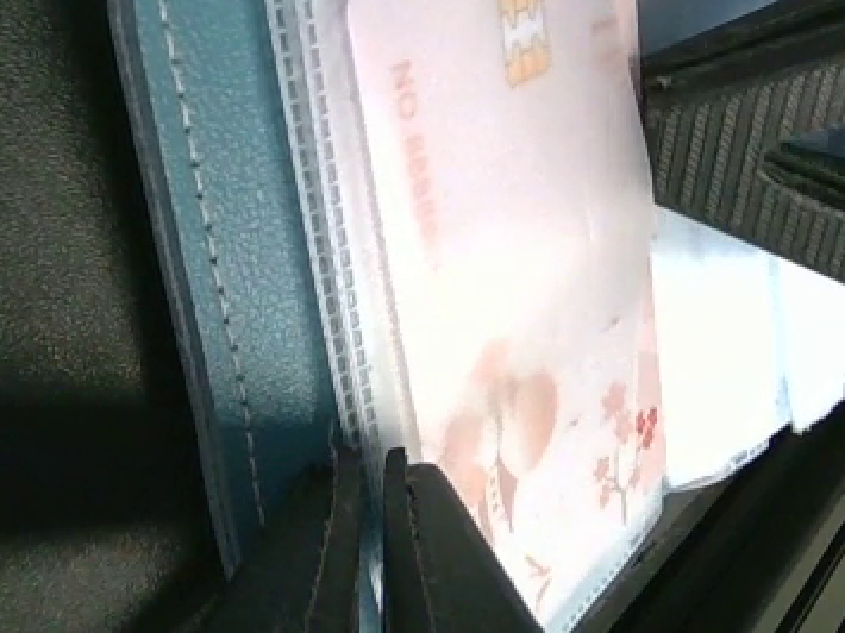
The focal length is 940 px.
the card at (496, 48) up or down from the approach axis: up
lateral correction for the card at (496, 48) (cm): right: 1.3
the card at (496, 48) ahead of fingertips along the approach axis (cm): 2.6
